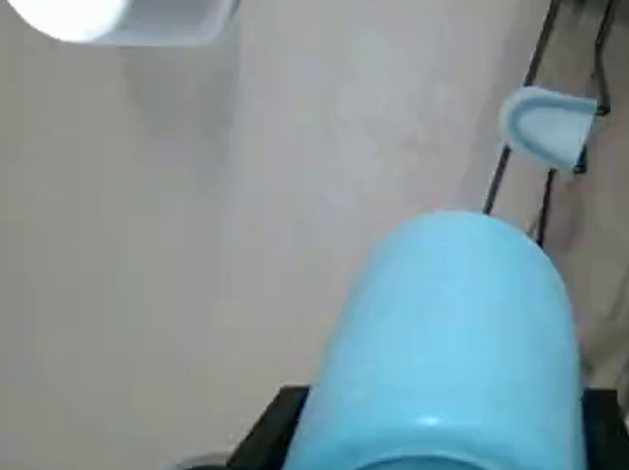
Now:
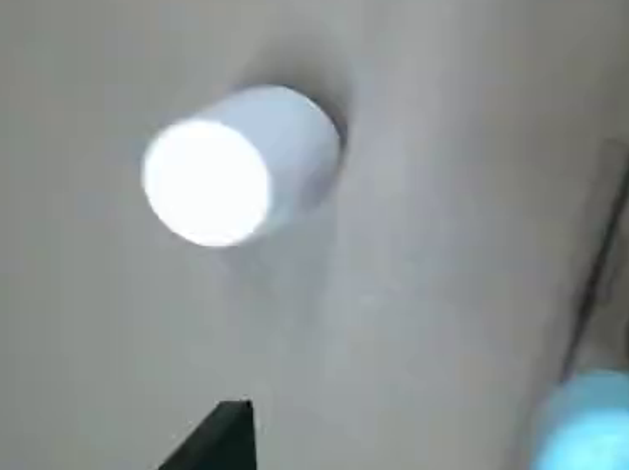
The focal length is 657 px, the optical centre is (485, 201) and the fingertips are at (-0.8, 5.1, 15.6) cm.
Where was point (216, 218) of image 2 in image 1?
[69, 7]
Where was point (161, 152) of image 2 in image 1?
out of view
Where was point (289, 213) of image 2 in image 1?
[169, 23]
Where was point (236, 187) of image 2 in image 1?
out of view
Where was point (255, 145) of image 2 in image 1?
out of view
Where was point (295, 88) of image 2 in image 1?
out of view
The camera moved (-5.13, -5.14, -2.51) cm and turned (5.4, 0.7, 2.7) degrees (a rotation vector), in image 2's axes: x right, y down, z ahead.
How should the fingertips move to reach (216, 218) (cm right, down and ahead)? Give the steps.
Match in image 1: (69, 7)
Lens distortion: small
Corrected for the turn = (69, 7) rotated by (-5.4, -0.7, -2.7) degrees = (60, 91)
Disparity in x = 60 − 216 = -156 px
Pixels from centre = 60 − 485 = -425 px
Depth = (focal length × move right − pixels from centre × move ahead) ÷ disparity = (657 × (-5.13) − (-425) × (-2.51)) ÷ (-156) = (-3370.41 − 1066.75) ÷ (-156) = -4437.16 ÷ (-156) = 28.4 cm
Right of the camera = (x − centre x) × depth ÷ focal length = (216 − 485) × 28.4 ÷ 657 = -11.6 cm
Down from the camera = (y − centre y) × depth ÷ focal length = (218 − 201) × 28.4 ÷ 657 = 0.7 cm
From the fingertips = (right, down, depth) − fingertips = (-11.6, 0.7, 28.4) − (-0.8, 5.1, 15.6) = (-10.8, -4.4, 12.8) cm
Is that point where the fingertips would close? no
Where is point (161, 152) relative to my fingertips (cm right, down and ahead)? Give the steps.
Match in image 1: out of view, so can't triangulate
Depth by eye ≈ 27.7 cm
Right of the camera = (x − centre x) × depth ÷ focal length = (161 − 485) × 27.7 ÷ 657 = -13.7 cm
Down from the camera = (y − centre y) × depth ÷ focal length = (152 − 201) × 27.7 ÷ 657 = -2.1 cm
From the fingertips = (right, down, depth) − fingertips = (-13.7, -2.1, 27.7) − (-0.8, 5.1, 15.6) = (-12.9, -7.2, 12.1) cm
Is that point where the fingertips would close? no
